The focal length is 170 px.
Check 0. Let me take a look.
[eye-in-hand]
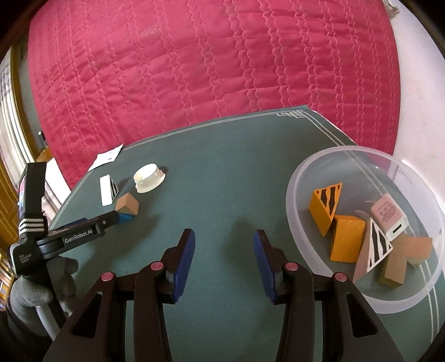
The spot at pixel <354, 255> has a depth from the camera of 11.7 centimeters.
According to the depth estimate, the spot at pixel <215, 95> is 46.1 centimeters from the camera.
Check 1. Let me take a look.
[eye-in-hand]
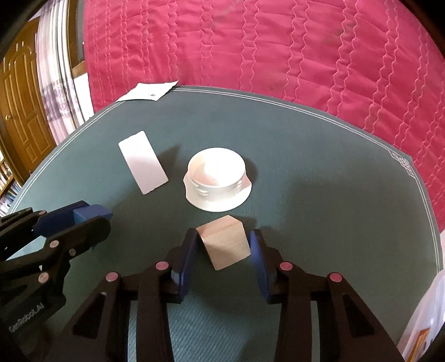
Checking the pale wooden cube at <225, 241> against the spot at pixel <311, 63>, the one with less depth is the pale wooden cube at <225, 241>.
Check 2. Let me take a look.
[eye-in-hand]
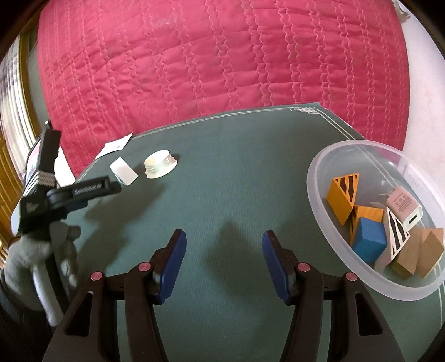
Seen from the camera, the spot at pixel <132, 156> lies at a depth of 40.0 centimeters.
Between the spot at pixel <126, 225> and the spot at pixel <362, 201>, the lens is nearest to the spot at pixel <362, 201>.
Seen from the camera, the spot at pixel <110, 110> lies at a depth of 50.0 centimeters.
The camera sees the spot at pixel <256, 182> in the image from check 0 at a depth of 24.0 centimeters.
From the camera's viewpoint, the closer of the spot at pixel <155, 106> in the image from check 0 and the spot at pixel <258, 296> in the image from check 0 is the spot at pixel <258, 296> in the image from check 0.
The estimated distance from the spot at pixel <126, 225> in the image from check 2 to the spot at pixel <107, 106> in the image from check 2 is 54.9 centimeters.
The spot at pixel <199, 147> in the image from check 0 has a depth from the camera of 37.1 centimeters.
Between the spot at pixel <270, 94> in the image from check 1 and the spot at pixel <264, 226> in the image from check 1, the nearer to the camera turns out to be the spot at pixel <264, 226> in the image from check 1.
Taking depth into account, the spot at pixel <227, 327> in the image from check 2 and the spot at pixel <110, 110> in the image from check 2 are 70.9 centimeters apart.
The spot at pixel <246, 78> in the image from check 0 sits 42.4 centimeters from the camera.
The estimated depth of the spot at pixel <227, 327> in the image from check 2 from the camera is 10.0 centimeters.
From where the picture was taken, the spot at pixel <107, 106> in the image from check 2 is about 48.9 centimeters away.
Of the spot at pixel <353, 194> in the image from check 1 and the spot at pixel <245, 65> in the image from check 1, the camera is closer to the spot at pixel <353, 194> in the image from check 1.
